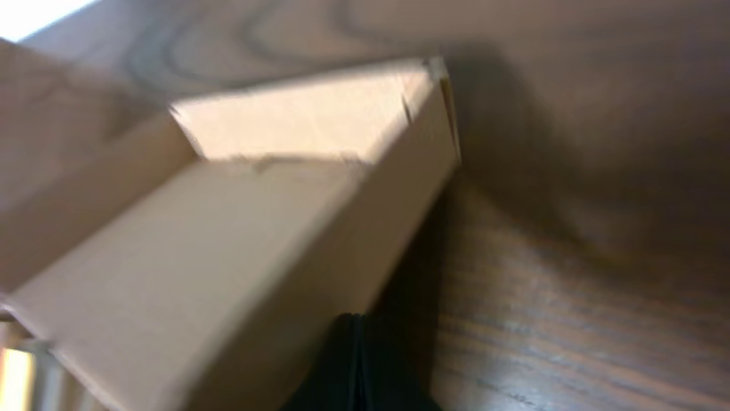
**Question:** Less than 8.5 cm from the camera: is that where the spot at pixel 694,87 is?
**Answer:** no

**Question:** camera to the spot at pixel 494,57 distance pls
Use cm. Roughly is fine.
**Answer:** 16 cm

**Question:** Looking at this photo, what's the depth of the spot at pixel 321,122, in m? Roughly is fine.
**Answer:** 0.18 m

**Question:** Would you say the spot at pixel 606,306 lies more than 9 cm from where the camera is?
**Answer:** yes

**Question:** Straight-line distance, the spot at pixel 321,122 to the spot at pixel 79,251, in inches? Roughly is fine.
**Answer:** 6 in

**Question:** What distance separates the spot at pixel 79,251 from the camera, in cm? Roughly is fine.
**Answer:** 20 cm

